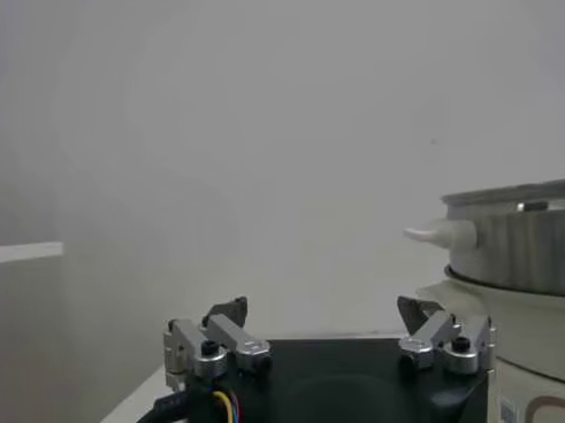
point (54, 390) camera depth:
0.73 m
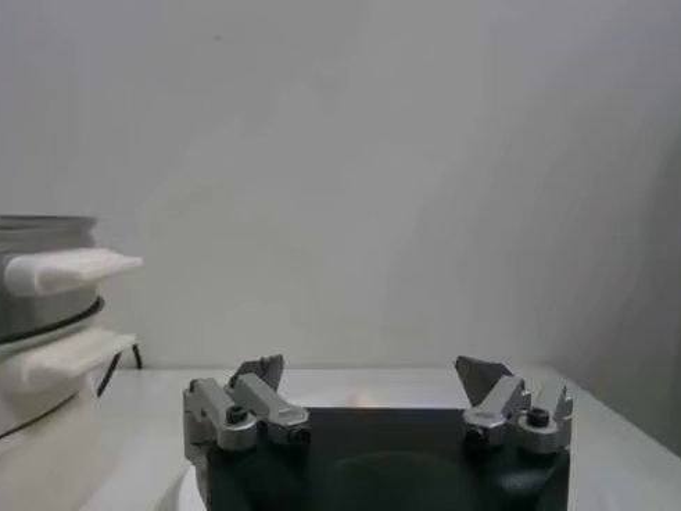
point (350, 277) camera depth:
0.64 m
